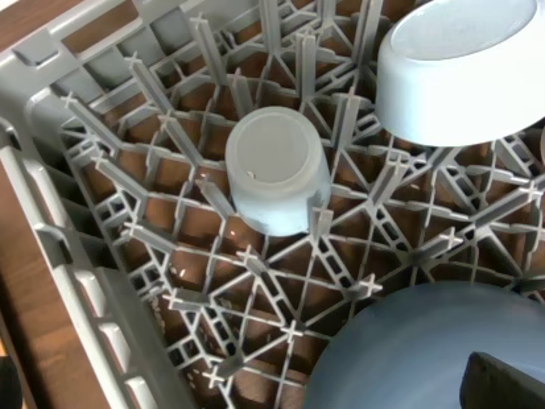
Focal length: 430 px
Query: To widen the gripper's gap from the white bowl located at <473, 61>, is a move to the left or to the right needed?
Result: Left
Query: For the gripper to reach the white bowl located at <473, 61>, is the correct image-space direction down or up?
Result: Up
